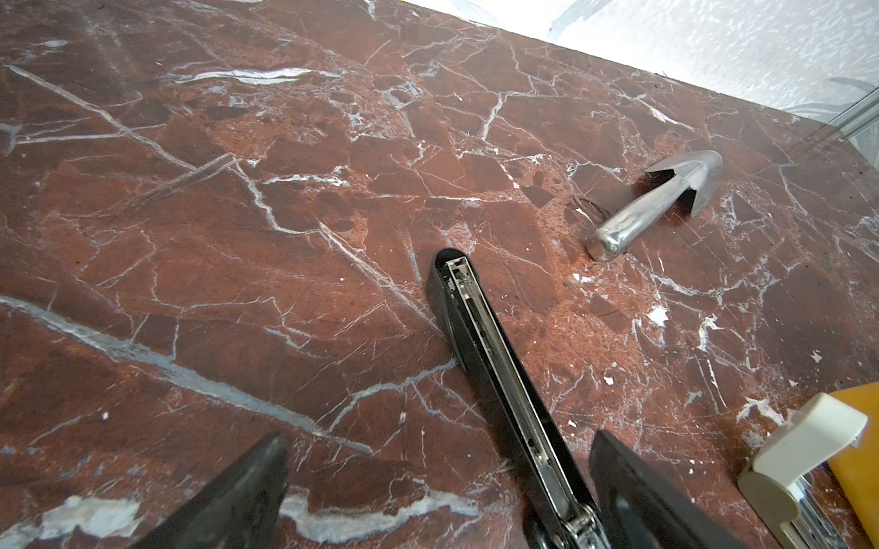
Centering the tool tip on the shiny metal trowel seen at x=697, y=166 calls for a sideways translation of 26.2 cm to the right.
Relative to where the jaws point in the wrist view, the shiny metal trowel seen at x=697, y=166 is 3.9 cm up.
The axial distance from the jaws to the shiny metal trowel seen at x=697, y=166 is 25.3 cm.
